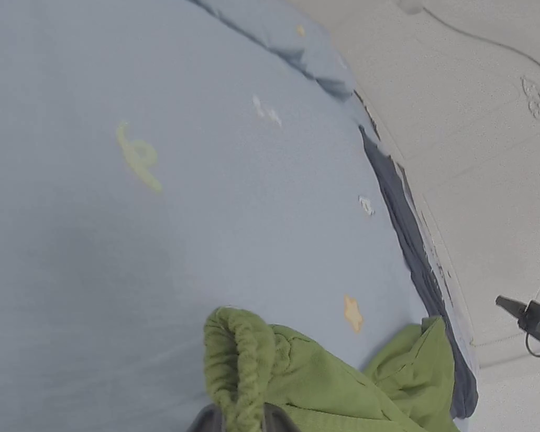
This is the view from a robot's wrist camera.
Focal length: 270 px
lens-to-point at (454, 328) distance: 654 mm
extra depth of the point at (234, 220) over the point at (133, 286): 73 mm
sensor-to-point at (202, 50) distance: 285 mm
